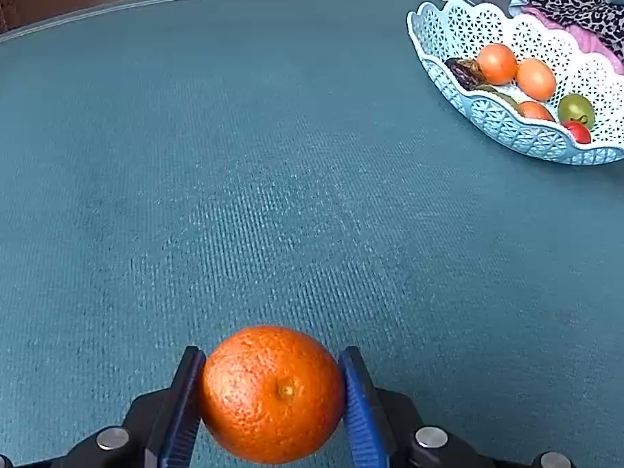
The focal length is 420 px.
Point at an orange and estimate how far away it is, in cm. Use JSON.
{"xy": [271, 384], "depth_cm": 9.9}
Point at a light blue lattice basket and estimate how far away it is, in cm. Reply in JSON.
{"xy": [458, 31], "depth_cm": 31.7}
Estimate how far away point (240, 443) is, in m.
0.097
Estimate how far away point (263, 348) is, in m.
0.105
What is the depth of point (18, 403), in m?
0.150
